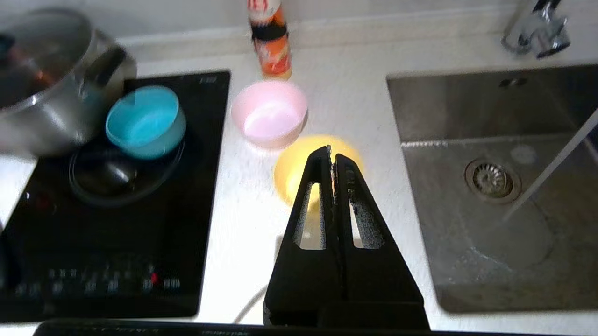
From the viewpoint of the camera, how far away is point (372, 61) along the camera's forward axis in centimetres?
53.8

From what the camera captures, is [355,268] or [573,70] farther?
[573,70]

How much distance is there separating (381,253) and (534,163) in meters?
0.756

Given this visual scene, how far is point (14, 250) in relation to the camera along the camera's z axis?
1.390ft

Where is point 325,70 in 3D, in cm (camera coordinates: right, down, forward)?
(4.5, -17.9, 53.5)

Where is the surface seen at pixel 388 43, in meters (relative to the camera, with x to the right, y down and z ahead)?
(0.163, -0.236, 0.554)

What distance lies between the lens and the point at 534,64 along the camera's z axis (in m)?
0.528

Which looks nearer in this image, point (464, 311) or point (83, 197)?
point (464, 311)

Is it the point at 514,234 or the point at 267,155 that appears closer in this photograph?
the point at 267,155

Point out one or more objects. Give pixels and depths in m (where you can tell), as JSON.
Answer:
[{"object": "blue bowl", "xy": [145, 122], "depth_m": 0.505}, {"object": "steel pot", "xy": [51, 79]}, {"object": "stove", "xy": [117, 224], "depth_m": 0.427}]

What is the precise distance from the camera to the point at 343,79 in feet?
1.720

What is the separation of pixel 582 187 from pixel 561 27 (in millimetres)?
334

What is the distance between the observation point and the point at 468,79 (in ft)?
1.811

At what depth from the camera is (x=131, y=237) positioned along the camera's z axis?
16.38 inches

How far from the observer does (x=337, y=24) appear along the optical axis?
56.3cm

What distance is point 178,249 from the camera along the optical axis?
1.319 ft

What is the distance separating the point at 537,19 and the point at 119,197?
2.417ft

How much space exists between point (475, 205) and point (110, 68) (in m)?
0.715
